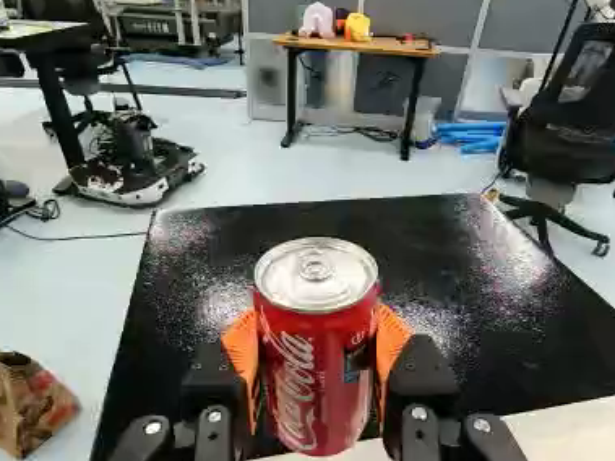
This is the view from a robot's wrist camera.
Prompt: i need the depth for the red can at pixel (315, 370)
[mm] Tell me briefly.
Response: The estimated depth of the red can at pixel (315, 370) from the camera is 163 mm.

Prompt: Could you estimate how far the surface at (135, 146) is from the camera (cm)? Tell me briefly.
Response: The estimated depth of the surface at (135, 146) from the camera is 211.4 cm.

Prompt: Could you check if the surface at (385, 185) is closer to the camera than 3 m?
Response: yes

